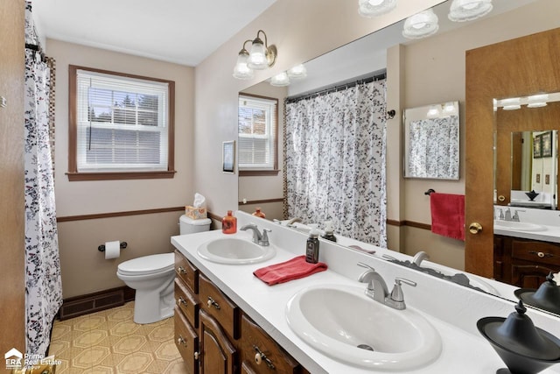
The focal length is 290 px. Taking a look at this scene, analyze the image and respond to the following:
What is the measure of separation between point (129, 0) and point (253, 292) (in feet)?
6.64

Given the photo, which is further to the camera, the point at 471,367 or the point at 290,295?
the point at 290,295

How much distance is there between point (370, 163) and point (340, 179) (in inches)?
8.5

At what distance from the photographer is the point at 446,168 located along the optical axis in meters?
1.11

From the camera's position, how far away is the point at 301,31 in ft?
5.71

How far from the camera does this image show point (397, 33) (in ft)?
4.06

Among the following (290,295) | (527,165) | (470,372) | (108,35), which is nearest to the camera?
(470,372)

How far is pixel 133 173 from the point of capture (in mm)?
2883

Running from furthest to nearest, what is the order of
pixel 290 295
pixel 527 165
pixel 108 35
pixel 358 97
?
pixel 108 35 > pixel 358 97 > pixel 290 295 > pixel 527 165

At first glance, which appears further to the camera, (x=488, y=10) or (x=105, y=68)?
(x=105, y=68)

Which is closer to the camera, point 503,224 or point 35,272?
point 503,224

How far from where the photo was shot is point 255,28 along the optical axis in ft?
7.03

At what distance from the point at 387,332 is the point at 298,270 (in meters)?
0.49

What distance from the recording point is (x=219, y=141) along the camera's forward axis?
268 centimetres

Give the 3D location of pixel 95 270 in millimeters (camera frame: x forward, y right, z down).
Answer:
(2744, -1749, 790)

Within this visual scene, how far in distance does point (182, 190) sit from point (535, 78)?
3.00 metres

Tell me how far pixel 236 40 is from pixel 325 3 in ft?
3.44

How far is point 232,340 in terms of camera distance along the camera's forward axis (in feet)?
4.14

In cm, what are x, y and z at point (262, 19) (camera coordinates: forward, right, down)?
(206, -12, -119)

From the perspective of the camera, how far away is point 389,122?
4.26 feet

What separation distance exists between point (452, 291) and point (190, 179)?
280 centimetres

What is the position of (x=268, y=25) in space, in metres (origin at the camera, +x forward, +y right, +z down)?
(2.01, -0.08, -1.12)

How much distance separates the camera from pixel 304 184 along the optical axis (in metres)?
1.82
